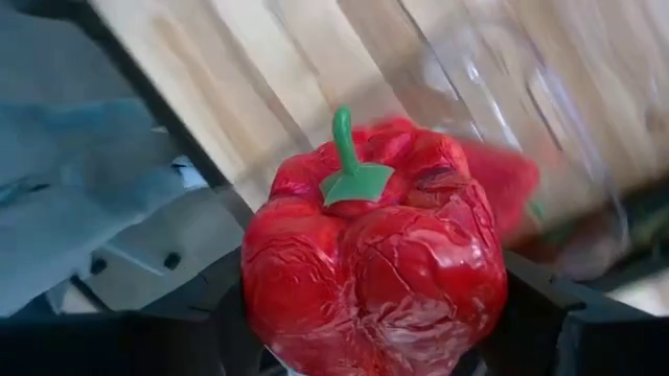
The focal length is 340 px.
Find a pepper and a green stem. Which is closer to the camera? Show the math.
Pepper: pixel (374, 273), depth ≈ 7.0 cm
Green stem: pixel (342, 135), depth ≈ 9.2 cm
Comparison: 7.0 < 9.2
Closer: pepper
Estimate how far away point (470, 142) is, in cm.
29.4
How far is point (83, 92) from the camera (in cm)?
33.7
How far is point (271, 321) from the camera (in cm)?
7.4
